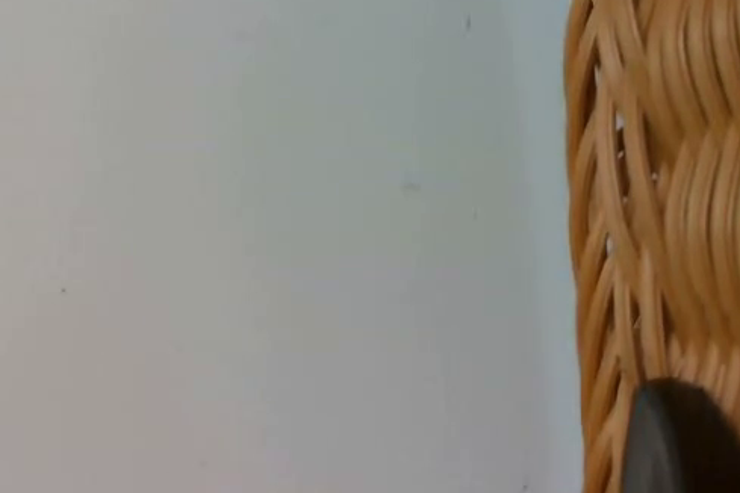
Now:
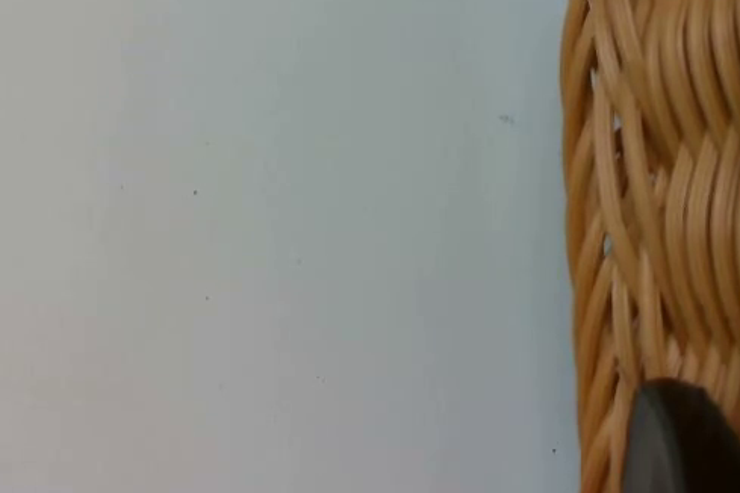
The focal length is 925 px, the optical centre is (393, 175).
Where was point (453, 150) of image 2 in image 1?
[352, 221]
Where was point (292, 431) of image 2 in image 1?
out of view
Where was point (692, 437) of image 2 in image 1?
on the gripper
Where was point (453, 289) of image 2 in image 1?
[352, 366]
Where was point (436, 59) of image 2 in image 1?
[332, 130]
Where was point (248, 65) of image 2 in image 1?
[121, 158]
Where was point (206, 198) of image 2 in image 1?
[74, 297]
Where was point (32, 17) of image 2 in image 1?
out of view
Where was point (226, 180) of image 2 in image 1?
[96, 276]
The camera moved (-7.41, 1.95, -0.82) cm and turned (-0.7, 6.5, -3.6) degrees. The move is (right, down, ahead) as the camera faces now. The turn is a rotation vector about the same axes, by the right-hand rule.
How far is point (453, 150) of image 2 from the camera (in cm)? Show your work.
In image 1: (352, 221)
Lens distortion: small
Corrected for the turn = (352, 221) rotated by (0.7, -6.5, 3.6) degrees = (243, 204)
Disparity in x = 243 − 453 = -210 px
Pixels from centre = 243 − 393 = -150 px
Depth = (focal length × move right − pixels from centre × move ahead) / disparity = (925 × (-7.41) − (-150) × (-0.82)) / (-210) = (-6854.25 − 123) / (-210) = -6977.25 / (-210) = 33.2 cm
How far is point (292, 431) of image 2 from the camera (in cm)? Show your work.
In image 1: out of view, so can't triangulate
Depth by eye ≈ 27.8 cm
